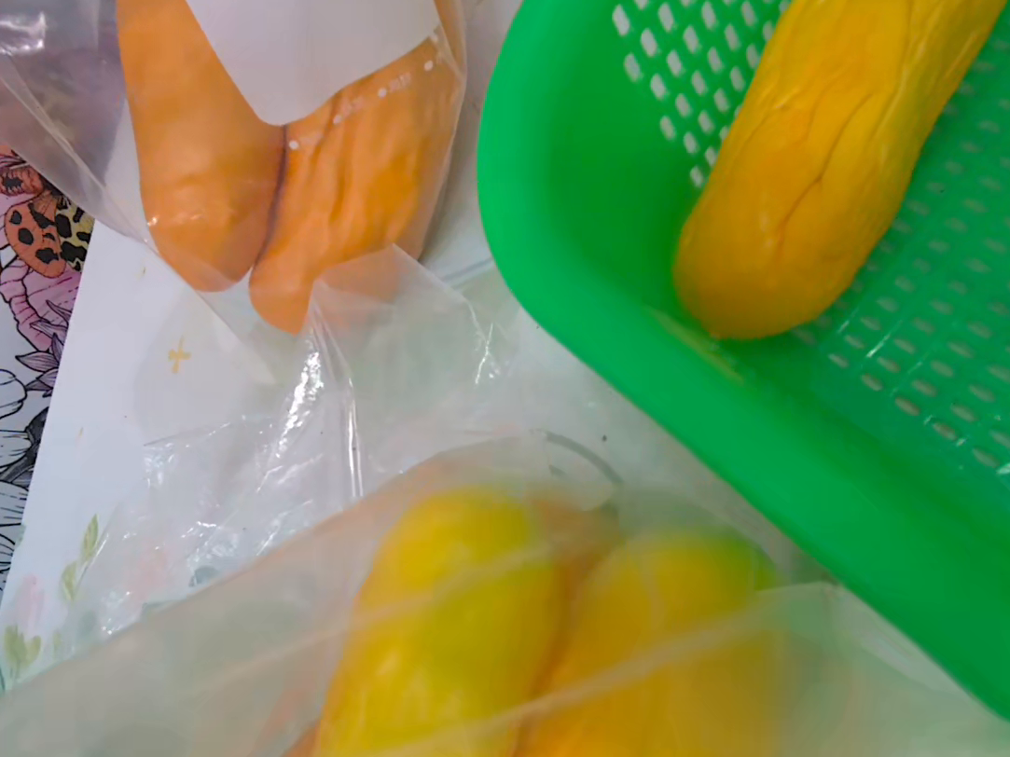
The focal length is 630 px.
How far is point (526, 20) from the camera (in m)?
0.17
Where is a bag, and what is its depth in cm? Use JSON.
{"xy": [278, 57], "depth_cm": 20.2}
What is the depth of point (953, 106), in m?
0.19
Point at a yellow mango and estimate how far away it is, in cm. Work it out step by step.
Location: (887, 21)
Edge pixels: (761, 62), (922, 145)
Apparent span = √((922 − 761)² + (145 − 62)²) = 181 px
True span ≈ 4.9 cm
Distance = focal length × true span ÷ apparent span = 630 × 4.9 ÷ 181 = 17.1 cm
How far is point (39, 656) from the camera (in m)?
0.43
